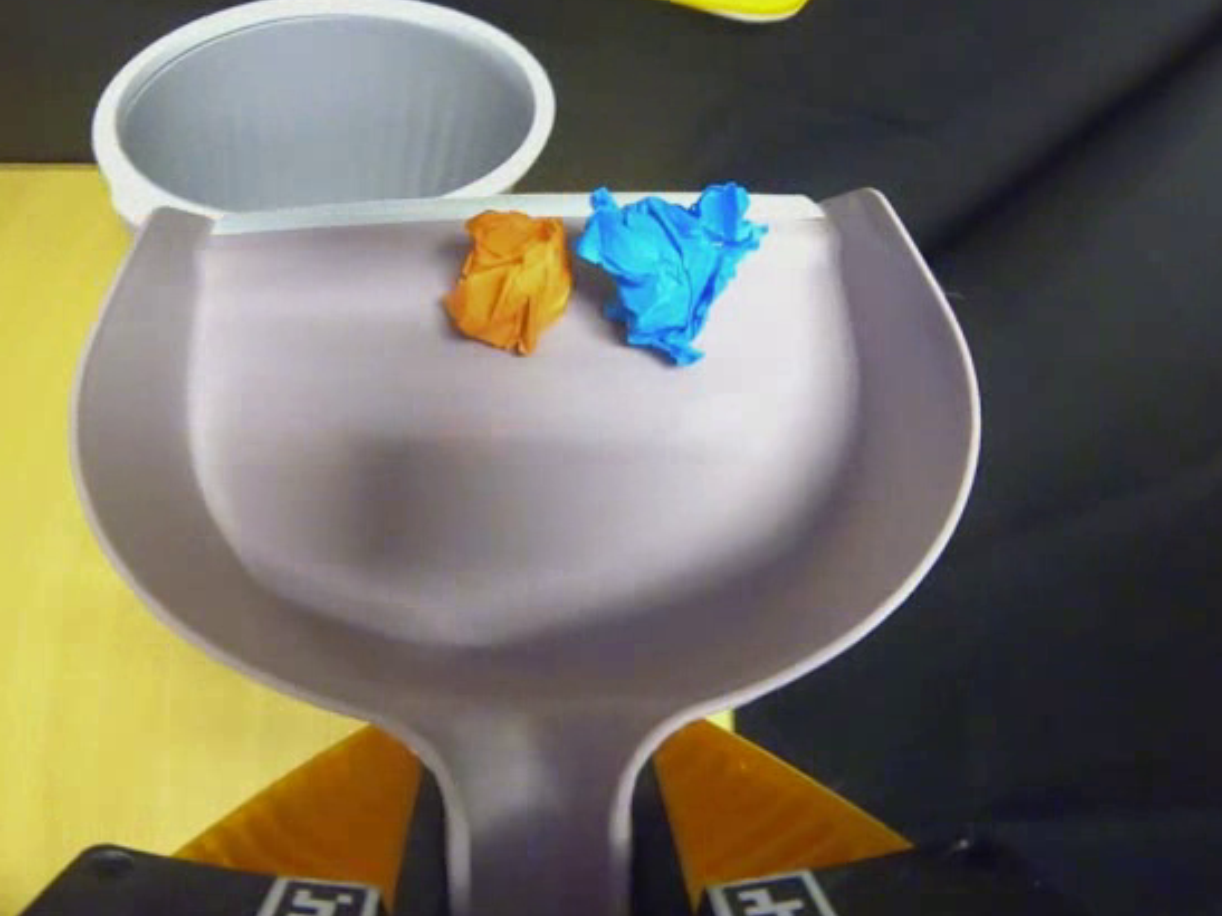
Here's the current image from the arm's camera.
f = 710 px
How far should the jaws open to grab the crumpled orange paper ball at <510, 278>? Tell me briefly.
About 2.9 centimeters, judging by the image.
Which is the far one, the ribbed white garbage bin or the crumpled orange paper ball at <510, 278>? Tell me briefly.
Probably the ribbed white garbage bin.
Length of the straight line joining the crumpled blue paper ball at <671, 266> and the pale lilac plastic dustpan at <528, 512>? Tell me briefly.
Best guess: 7.8 centimeters.
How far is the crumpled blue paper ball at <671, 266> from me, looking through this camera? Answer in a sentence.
The crumpled blue paper ball at <671, 266> sits about 17.6 centimeters away.
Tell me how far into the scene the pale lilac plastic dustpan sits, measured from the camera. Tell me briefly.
Depth: 16.8 centimeters.
